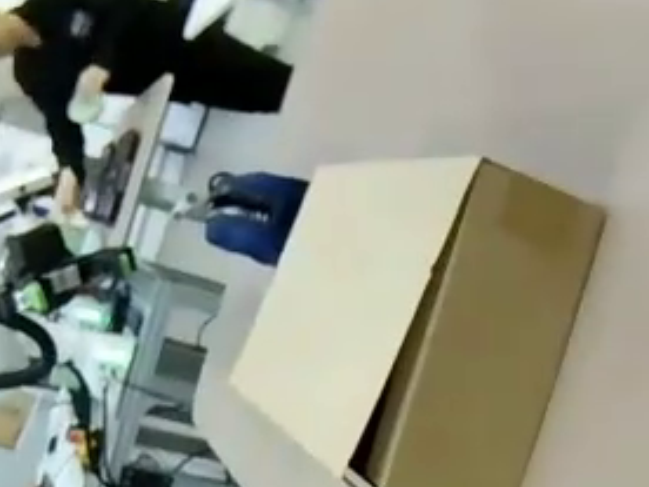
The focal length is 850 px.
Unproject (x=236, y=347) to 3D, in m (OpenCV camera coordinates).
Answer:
(-0.107, 0.124, 1.031)

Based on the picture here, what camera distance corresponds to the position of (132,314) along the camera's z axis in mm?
2529

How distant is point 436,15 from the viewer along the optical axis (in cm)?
76.8

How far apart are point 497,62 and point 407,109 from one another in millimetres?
138

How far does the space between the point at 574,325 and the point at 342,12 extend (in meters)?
0.67

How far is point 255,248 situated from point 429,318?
41.9 centimetres

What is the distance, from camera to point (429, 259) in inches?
17.40

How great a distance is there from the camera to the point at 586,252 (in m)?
0.46

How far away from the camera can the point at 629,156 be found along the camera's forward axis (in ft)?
1.51

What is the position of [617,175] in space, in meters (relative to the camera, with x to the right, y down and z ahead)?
(0.164, -0.042, 0.466)

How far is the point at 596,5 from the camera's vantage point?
535 mm

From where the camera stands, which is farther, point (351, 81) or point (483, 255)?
point (351, 81)

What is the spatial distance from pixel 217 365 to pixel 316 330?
0.55m

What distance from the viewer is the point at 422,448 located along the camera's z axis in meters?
0.43

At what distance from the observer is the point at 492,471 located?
0.45 metres

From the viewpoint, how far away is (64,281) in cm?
88.3

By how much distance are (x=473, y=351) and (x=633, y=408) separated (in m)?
0.09

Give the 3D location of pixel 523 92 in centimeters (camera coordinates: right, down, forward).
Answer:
(13.8, -10.8, 58.8)

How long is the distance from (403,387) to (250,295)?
61.6 centimetres
